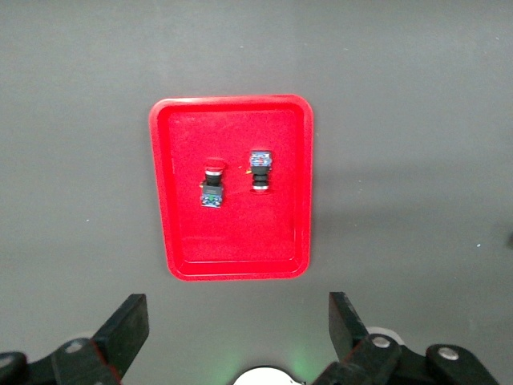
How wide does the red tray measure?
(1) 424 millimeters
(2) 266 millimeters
2
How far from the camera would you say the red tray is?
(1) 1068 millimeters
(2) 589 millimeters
2
